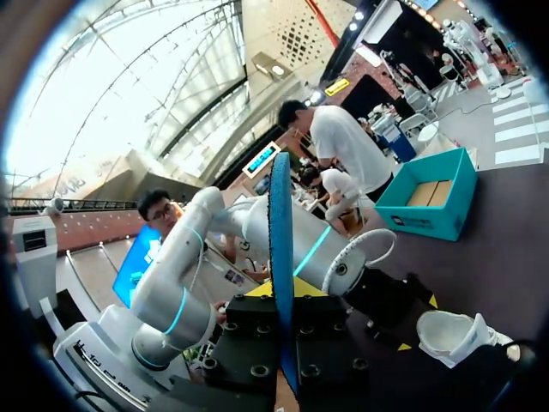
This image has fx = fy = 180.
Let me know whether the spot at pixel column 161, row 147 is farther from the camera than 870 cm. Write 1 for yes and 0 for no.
0
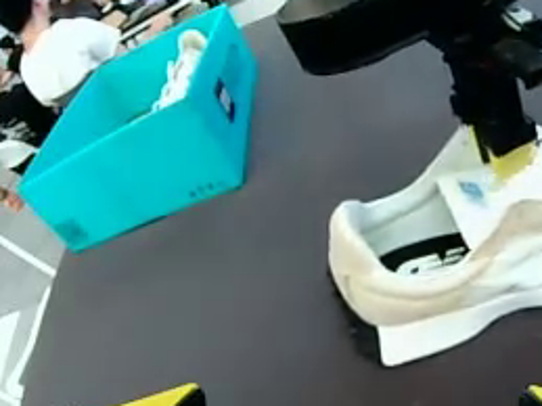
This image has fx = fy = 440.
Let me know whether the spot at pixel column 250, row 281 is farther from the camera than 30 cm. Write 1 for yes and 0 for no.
1
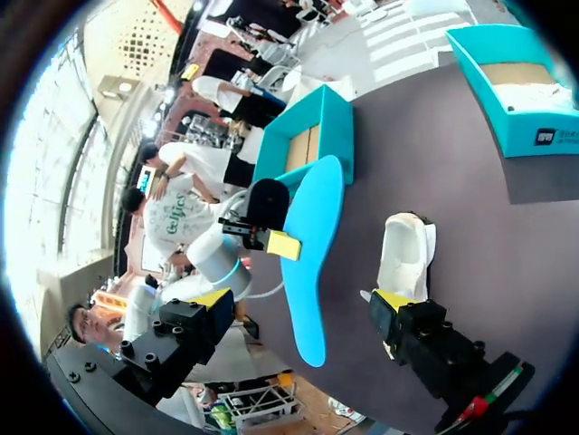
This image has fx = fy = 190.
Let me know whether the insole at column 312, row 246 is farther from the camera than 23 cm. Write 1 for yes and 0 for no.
0
